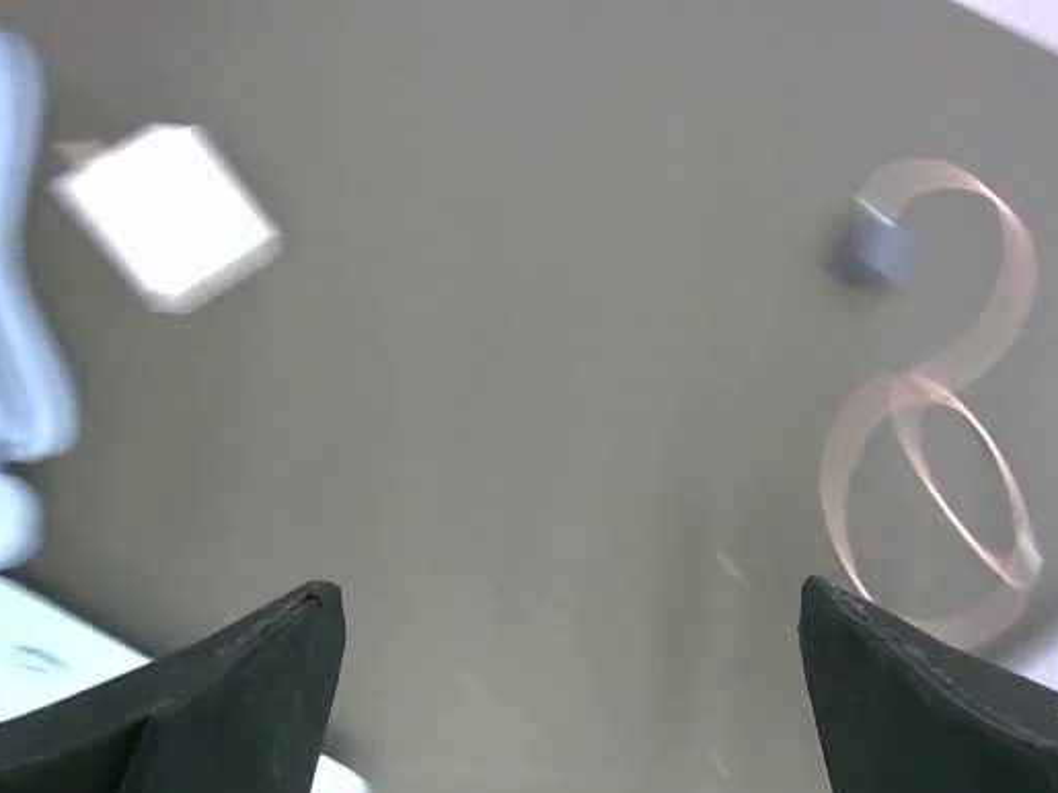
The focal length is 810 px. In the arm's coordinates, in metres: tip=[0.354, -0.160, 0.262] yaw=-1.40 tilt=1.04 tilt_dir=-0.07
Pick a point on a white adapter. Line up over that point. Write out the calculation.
White adapter: at (163, 204)
Where the gripper would land: (376, 593)
Offset right in the image ≈ -0.097 m
Offset up in the image ≈ 0.159 m
Image right, in the arm's axes = (cos(yaw), sin(yaw)) = (cos(-1.40), sin(-1.40)) = (0.170, -0.985)
Image up, in the arm's axes = (-sin(yaw), cos(yaw)) = (0.985, 0.170)
Move = offset right × image right + offset up × image up = -0.097 × (0.170, -0.985) + 0.159 × (0.985, 0.170) = (0.140, 0.123) m
Goal = tip + move = (0.354, -0.160) + (0.140, 0.123) = (0.494, -0.037) m
Distance to move = √(0.140² + 0.123²) = 0.186 m
Already lined up (within 0.02 m)? 0.186 ≥ 0.02, so no
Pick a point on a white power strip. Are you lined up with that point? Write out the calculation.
White power strip: at (7, 652)
Where the gripper would land: (376, 593)
Offset right in the image ≈ -0.141 m
Offset up in the image ≈ -0.022 m
Image right, in the arm's axes = (cos(yaw), sin(yaw)) = (cos(-1.40), sin(-1.40)) = (0.170, -0.985)
Image up, in the arm's axes = (-sin(yaw), cos(yaw)) = (0.985, 0.170)
Move = offset right × image right + offset up × image up = -0.141 × (0.170, -0.985) + (-0.022) × (0.985, 0.170) = (-0.046, 0.135) m
Goal = tip + move = (0.354, -0.160) + (-0.046, 0.135) = (0.308, -0.025) m
Distance to move = √((-0.046)² + 0.135²) = 0.143 m
Lined up (within 0.02 m)? 0.143 ≥ 0.02, so no
